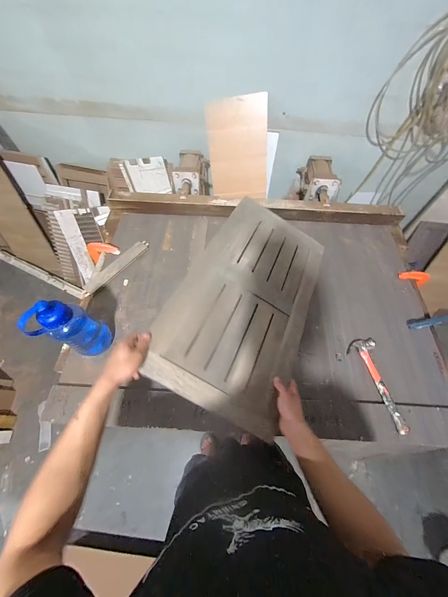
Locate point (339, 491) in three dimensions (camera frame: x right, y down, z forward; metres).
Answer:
(0.207, 0.348, 0.400)

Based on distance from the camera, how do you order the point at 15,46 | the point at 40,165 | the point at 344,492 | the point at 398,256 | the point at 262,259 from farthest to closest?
1. the point at 40,165
2. the point at 15,46
3. the point at 398,256
4. the point at 262,259
5. the point at 344,492

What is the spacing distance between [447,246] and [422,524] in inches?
63.27

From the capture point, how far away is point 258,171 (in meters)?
1.261

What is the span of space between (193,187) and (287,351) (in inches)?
36.46

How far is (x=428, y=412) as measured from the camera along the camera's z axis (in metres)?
0.623

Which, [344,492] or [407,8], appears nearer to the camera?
[344,492]

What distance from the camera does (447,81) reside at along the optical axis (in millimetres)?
818

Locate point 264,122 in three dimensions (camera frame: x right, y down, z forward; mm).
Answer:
(200, -871, 1095)

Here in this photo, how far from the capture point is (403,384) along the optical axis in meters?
0.669

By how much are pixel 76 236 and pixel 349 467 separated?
84.49 inches

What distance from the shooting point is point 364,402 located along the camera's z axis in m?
0.648

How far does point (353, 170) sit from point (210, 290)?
1201 millimetres

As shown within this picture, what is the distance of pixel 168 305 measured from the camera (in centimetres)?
57.7

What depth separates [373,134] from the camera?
1.088 m

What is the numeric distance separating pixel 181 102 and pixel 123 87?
1.053 feet

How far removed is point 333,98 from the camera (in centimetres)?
113.2

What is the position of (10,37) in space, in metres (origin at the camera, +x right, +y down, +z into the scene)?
(-0.990, -1.213, 1.029)

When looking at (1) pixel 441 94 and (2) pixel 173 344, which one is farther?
(1) pixel 441 94

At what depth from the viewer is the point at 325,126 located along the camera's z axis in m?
1.184

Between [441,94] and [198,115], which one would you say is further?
[198,115]

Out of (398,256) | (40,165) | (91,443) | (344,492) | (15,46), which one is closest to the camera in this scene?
(91,443)

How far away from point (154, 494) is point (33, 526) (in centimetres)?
113.3
